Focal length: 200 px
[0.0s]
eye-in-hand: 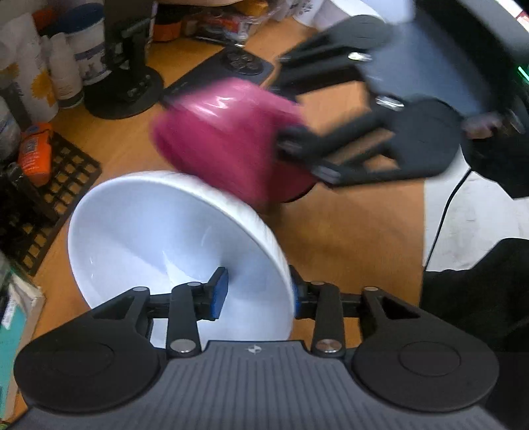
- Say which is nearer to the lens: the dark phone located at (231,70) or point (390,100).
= point (390,100)
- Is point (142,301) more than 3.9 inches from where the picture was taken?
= no
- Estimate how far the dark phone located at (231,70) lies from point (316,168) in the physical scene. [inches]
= 9.0
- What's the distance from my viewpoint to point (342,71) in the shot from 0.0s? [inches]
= 4.0
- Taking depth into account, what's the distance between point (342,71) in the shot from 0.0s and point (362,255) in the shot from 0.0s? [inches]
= 7.0
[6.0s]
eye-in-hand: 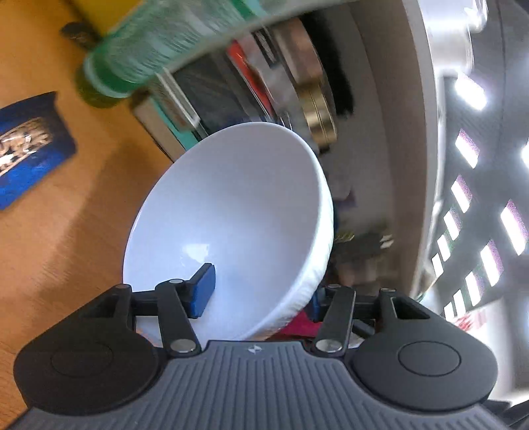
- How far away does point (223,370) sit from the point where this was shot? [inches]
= 1.8
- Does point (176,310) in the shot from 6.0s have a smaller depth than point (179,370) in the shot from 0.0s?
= no
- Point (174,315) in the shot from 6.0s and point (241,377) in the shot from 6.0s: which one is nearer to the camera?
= point (241,377) in the shot from 6.0s
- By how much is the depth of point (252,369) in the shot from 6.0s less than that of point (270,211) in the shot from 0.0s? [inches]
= 5.5
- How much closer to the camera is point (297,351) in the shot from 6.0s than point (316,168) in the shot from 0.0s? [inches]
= 2.1
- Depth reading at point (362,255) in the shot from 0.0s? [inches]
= 7.9
